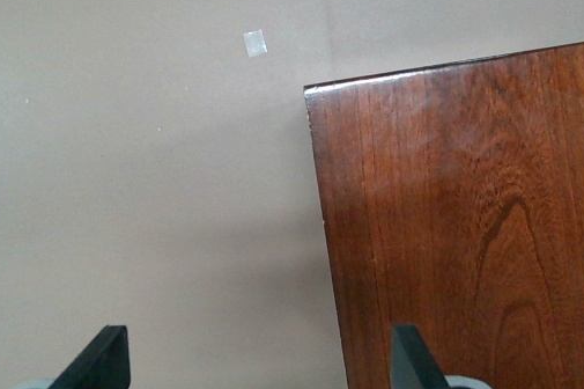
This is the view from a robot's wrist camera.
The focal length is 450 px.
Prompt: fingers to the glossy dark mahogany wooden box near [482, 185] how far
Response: Approximately 0.264 m.

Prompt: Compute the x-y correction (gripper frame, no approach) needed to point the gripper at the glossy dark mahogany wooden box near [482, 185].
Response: 0.167 m right and 0.034 m up.

